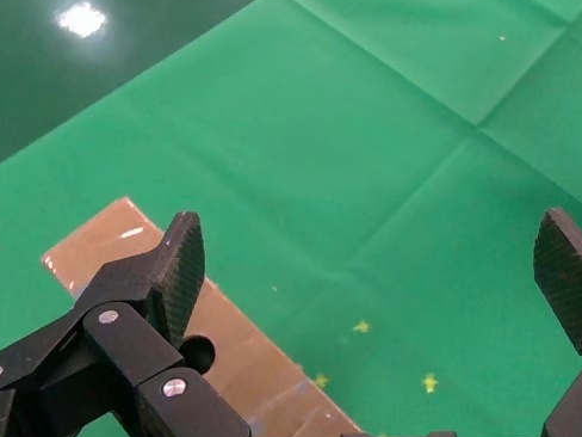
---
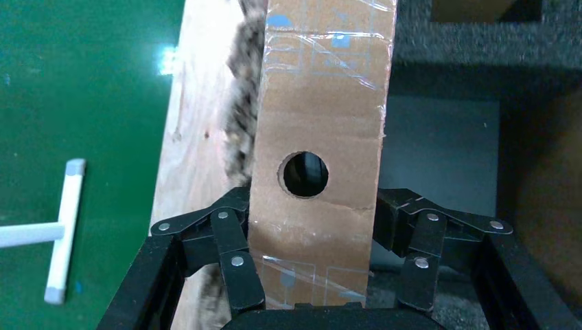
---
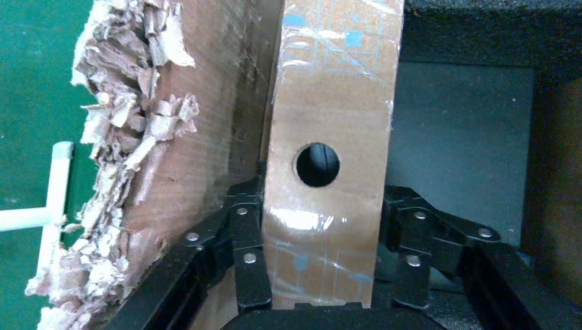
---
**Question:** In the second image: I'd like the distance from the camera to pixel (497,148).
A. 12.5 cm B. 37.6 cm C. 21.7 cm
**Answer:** B.

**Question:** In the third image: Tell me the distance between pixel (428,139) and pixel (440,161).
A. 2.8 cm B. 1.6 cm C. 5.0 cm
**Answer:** A.

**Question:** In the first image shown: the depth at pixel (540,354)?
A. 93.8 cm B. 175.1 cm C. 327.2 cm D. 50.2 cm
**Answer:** D.

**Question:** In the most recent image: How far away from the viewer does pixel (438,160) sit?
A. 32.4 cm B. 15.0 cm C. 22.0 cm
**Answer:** A.

